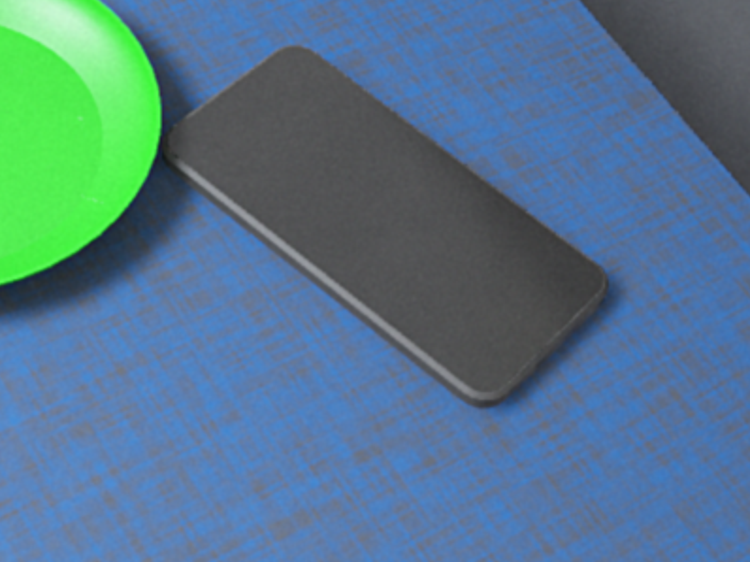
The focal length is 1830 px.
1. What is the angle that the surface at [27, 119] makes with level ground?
0°
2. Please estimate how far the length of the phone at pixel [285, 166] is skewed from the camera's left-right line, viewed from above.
41°
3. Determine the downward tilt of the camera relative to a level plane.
55°
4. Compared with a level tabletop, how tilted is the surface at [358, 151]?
0°
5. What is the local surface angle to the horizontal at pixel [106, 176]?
26°
